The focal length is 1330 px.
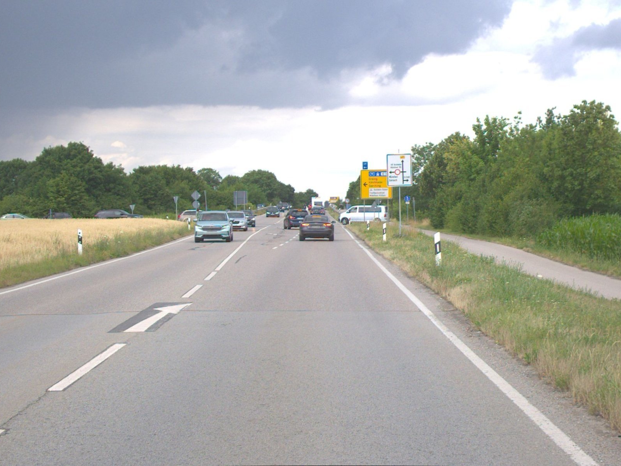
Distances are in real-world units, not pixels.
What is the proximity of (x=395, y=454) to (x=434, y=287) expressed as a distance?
58.5ft

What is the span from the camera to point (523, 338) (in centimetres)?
1382

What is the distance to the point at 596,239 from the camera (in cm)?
4480

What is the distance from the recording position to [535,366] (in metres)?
12.9

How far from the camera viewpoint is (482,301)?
1947 centimetres

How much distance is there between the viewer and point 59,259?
3748 cm

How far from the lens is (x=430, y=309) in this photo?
67.6ft

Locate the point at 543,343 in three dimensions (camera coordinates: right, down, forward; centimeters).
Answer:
(238, 113, 1359)

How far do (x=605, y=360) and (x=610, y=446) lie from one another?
2790 mm

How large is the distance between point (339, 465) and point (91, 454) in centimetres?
160

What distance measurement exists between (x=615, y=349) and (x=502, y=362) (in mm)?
1711

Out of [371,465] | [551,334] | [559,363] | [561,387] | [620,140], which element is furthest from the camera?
[620,140]

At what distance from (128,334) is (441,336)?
3864mm

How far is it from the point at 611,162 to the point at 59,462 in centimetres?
5668

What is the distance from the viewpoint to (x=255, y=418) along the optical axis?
9.82 metres

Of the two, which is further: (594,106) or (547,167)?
(547,167)

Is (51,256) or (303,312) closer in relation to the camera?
(303,312)

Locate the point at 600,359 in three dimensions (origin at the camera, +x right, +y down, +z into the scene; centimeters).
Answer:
(249, 108, 1139)

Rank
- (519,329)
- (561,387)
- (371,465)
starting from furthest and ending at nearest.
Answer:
1. (519,329)
2. (561,387)
3. (371,465)

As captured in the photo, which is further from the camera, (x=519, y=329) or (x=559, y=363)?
(x=519, y=329)

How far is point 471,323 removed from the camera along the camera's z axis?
18095 mm

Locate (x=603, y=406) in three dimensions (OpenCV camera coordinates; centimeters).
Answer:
(215, 126, 976)

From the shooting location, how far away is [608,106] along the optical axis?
62.1 meters
